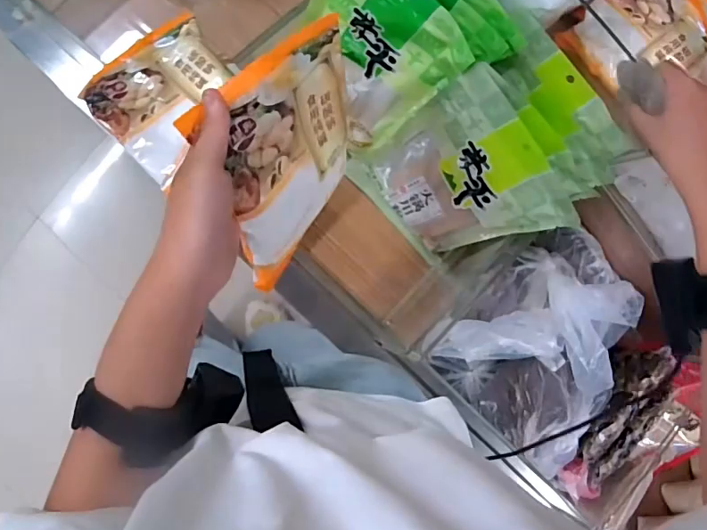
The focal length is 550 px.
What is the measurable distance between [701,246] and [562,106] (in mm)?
185

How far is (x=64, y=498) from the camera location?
268 millimetres

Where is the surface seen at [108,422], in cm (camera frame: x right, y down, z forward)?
(-13.6, 8.1, 27.0)

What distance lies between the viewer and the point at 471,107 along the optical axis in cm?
44.0

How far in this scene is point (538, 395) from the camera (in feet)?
1.763

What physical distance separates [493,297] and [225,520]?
390 millimetres

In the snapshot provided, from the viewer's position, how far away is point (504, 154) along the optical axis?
0.447 meters

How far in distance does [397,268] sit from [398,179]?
111 mm

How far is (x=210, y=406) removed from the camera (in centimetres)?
31.6

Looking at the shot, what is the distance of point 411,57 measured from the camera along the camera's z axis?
0.457m

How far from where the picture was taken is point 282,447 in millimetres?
280

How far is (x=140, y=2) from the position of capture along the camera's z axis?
59.0cm

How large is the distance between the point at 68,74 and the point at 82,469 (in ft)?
1.590

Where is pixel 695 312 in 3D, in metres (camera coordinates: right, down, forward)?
(0.229, 0.024, 0.317)

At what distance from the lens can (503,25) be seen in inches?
15.76

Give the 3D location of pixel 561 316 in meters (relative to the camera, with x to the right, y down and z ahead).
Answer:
(0.215, 0.050, 0.542)
